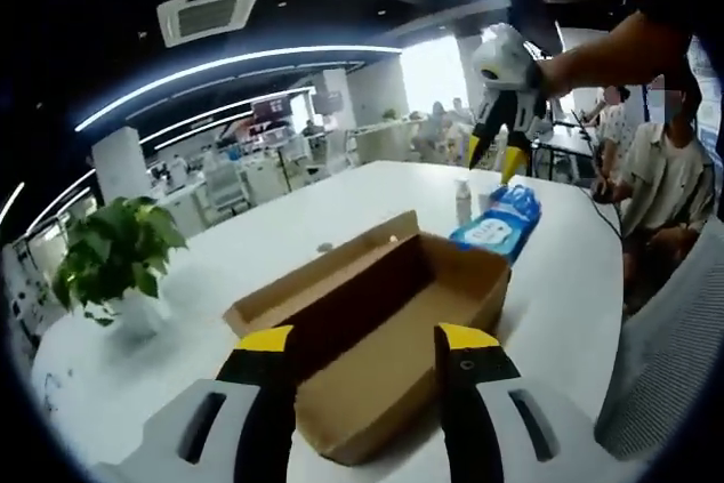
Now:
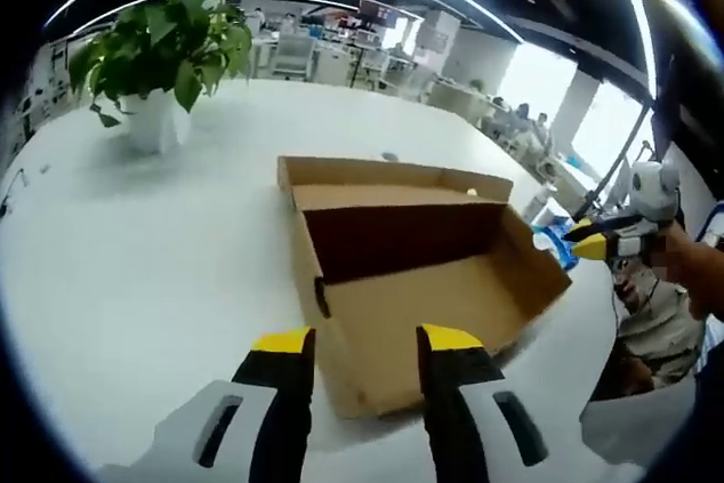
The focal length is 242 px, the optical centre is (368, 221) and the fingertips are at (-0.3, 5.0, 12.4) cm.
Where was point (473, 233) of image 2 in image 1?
[410, 270]
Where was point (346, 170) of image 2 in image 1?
[287, 285]
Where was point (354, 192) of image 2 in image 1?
[300, 299]
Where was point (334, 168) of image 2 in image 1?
[276, 289]
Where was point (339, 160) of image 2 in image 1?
[278, 281]
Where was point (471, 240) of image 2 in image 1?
[411, 277]
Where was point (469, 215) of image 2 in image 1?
[394, 261]
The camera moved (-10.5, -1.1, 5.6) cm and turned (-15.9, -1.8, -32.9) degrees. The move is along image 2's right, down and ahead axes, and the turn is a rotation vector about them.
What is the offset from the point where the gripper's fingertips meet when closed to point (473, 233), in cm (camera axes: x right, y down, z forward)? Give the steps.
In image 1: (410, 270)
Lens distortion: too large to triangulate
Estimated depth ≈ 32.2 cm
Right of the camera ≈ 15.0 cm
Down from the camera ≈ 1.7 cm
Offset = (right, down, depth) - fingertips = (15.0, 1.7, 32.2) - (-0.3, 5.0, 12.4) = (15.3, -3.3, 19.8) cm
Would closing now pinch that exact spot? no
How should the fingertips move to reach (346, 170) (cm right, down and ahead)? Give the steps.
In image 1: (287, 285)
Lens distortion: too large to triangulate
Estimated depth ≈ 35.4 cm
Right of the camera = (x - centre x) · depth / focal length = (346 - 368) · 35.4 / 242 = -3.2 cm
Down from the camera = (y - centre y) · depth / focal length = (170 - 221) · 35.4 / 242 = -7.5 cm
Offset = (right, down, depth) - fingertips = (-3.2, -7.5, 35.4) - (-0.3, 5.0, 12.4) = (-2.9, -12.5, 23.0) cm
Would closing now pinch that exact spot? no
